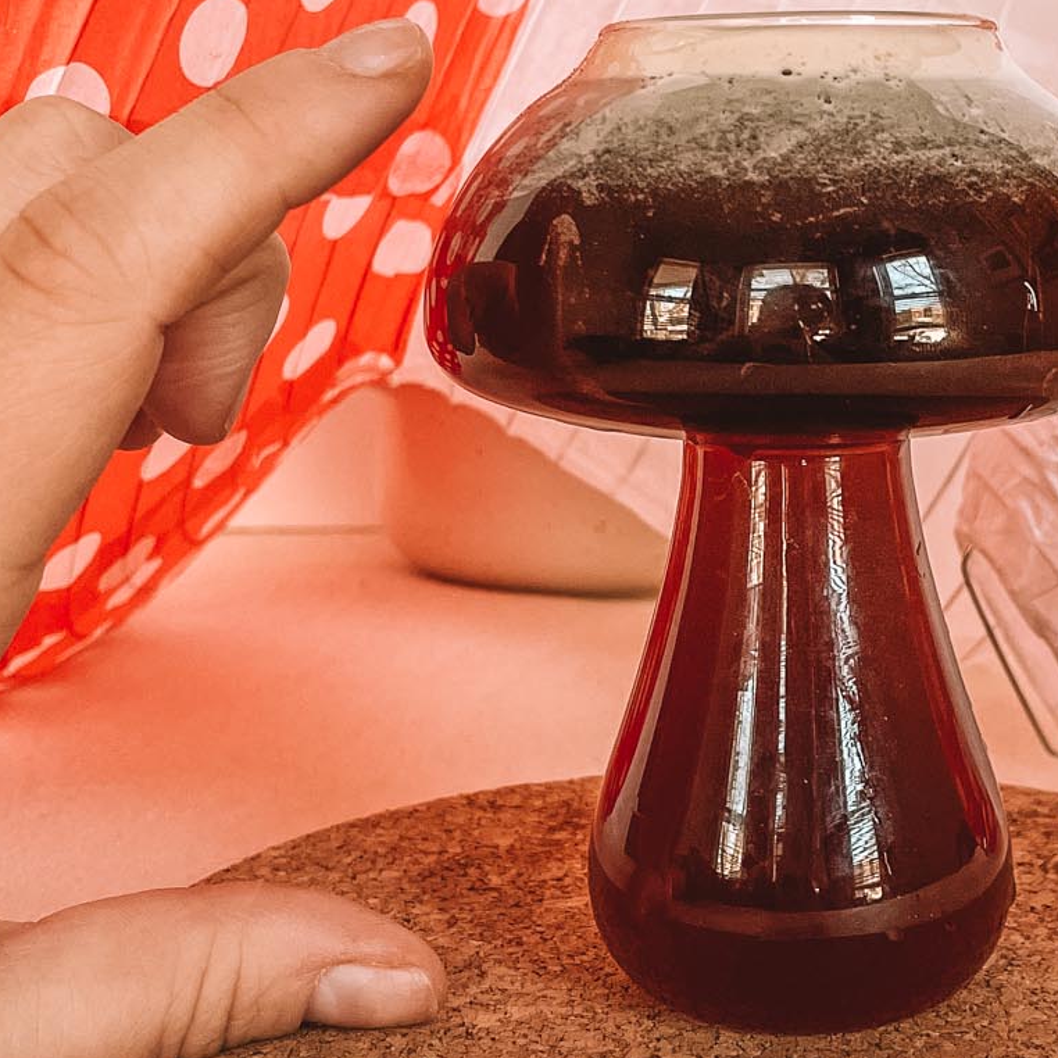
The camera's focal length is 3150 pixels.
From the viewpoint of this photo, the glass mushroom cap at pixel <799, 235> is 0.405 metres away.
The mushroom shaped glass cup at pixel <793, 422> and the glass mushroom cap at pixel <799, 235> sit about 0.030 metres from each other.
